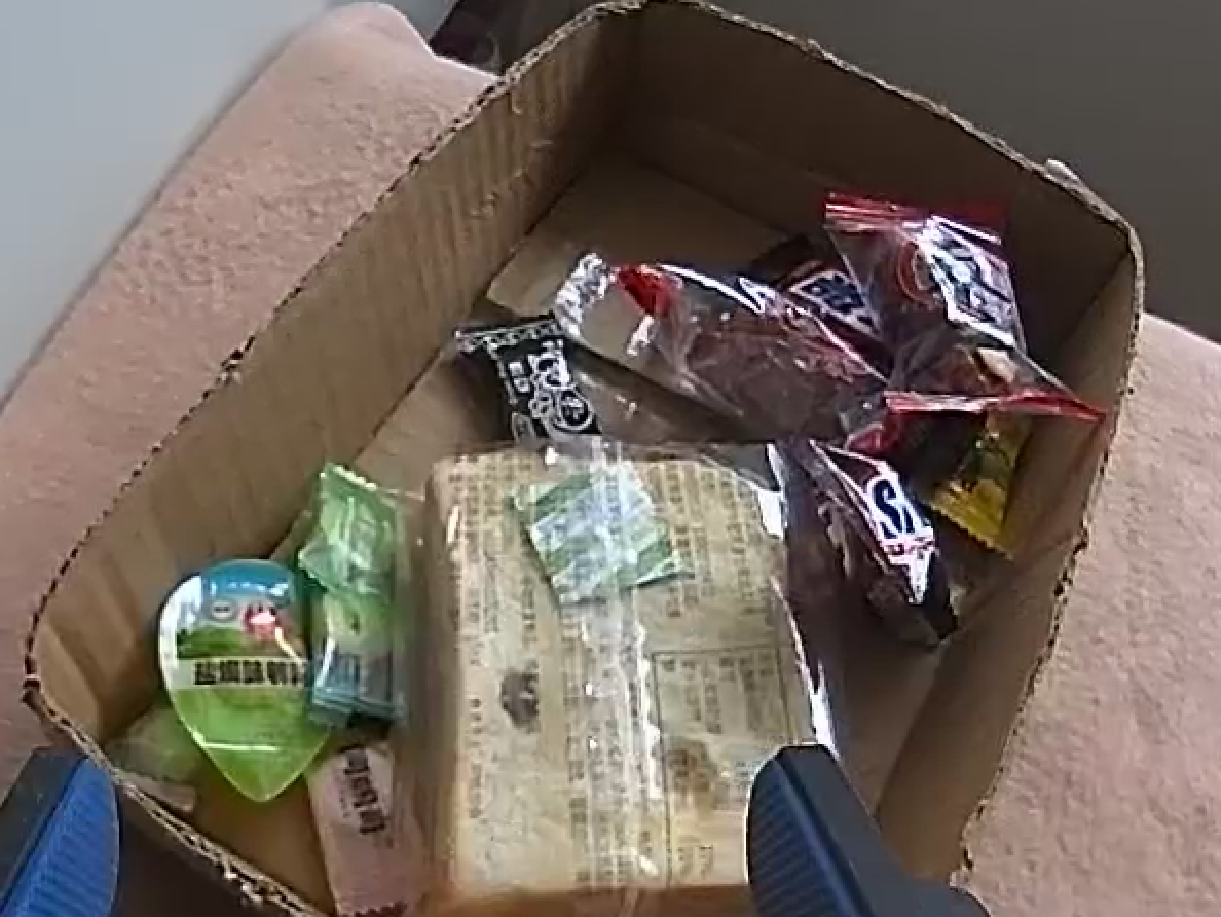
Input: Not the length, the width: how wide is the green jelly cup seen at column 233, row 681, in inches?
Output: 1 inch
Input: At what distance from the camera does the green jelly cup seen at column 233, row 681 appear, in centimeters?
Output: 25 centimeters
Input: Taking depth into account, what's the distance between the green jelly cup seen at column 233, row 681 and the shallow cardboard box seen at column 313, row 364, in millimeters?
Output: 73 millimeters
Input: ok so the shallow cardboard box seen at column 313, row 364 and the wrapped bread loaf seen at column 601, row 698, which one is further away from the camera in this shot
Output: the shallow cardboard box
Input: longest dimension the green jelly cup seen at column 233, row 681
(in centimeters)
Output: 5 centimeters
